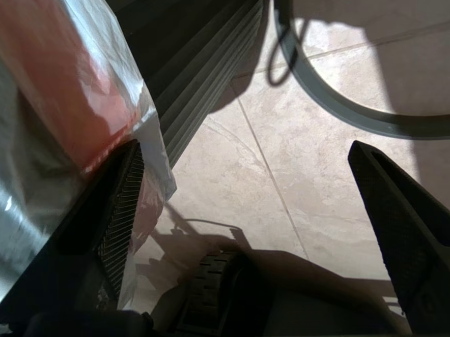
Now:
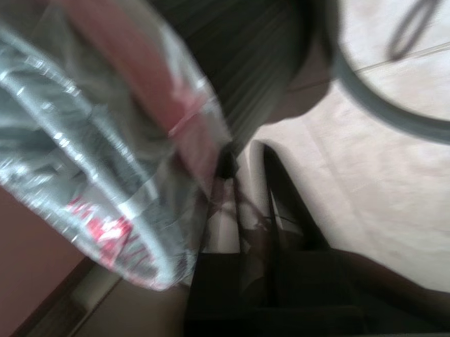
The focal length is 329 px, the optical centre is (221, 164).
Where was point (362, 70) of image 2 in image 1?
[311, 58]
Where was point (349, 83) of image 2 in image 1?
[299, 70]
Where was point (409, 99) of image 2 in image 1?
[355, 91]
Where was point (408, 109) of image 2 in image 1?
[352, 101]
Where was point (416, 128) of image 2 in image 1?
[361, 120]
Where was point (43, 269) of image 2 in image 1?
out of view
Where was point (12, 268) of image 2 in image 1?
out of view
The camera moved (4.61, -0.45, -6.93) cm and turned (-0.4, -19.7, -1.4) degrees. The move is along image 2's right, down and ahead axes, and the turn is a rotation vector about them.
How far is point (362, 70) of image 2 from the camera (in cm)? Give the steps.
In image 1: (311, 58)
Lens distortion: small
Without the rotation = (311, 58) rotated by (0.4, 19.7, 1.4) degrees = (455, 40)
Shift in x = 455 − 362 = 93 px
Pixels from centre = 455 − 221 = 234 px
Depth = (focal length × move right − pixels from centre × move ahead) / shift = (329 × 4.61 − 234 × (-6.93)) / 93 = (1516.69 − (-1621.62)) / 93 = 3138.31 / 93 = 33.7 cm
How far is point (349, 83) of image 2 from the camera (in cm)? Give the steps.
In image 1: (299, 70)
Lens distortion: small
Without the rotation = (299, 70) rotated by (0.4, 19.7, 1.4) degrees = (438, 56)
Shift in x = 438 − 349 = 89 px
Pixels from centre = 438 − 221 = 217 px
Depth = (focal length × move right − pixels from centre × move ahead) / shift = (329 × 4.61 − 217 × (-6.93)) / 89 = (1516.69 − (-1503.81)) / 89 = 3020.5 / 89 = 33.9 cm
